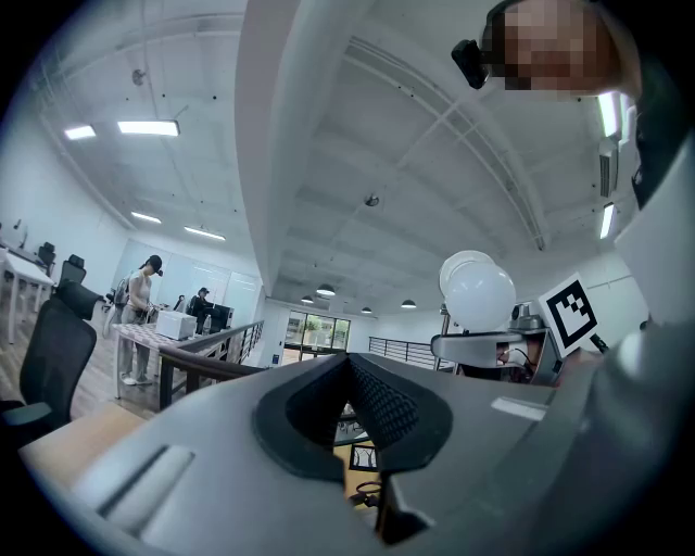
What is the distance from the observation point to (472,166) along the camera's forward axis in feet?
6.166

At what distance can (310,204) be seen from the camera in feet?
11.160

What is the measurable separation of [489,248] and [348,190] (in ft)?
13.765

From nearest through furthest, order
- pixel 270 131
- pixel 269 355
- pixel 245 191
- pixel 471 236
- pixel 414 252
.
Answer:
pixel 270 131, pixel 245 191, pixel 471 236, pixel 414 252, pixel 269 355

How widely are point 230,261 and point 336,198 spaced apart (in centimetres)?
386.3

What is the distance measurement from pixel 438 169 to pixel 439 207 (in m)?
0.933

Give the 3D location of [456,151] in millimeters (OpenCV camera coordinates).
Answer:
(1558, -1785, 1745)

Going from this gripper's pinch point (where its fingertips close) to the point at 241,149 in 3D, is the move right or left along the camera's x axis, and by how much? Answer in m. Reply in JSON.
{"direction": "left", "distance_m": 0.657}

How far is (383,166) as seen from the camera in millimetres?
2292

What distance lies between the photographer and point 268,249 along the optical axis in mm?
2333

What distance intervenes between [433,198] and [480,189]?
0.874m

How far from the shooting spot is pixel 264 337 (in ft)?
20.156

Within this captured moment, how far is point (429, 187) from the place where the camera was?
2504mm

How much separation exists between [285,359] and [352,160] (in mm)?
7089

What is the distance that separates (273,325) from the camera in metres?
6.382

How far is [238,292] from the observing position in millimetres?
4421

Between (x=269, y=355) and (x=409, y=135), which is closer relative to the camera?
(x=409, y=135)

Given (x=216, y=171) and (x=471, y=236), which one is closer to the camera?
(x=216, y=171)

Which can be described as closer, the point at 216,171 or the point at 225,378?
the point at 225,378

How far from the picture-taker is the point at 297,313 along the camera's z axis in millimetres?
6590

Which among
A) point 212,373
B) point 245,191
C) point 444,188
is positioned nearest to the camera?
point 212,373

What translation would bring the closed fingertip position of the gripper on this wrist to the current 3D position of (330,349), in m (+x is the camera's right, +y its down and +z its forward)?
(-0.701, 2.963, 6.293)

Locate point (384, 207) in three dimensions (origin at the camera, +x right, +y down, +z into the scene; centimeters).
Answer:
(78.5, -143.4, 324.4)

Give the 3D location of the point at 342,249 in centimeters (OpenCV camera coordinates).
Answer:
(-15.1, -83.6, 501.5)

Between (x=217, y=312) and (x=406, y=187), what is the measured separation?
4309 millimetres

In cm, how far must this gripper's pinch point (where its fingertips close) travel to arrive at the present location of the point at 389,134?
264.3

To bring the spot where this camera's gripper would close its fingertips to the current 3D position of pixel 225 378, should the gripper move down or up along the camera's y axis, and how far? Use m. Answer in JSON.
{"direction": "down", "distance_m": 0.391}
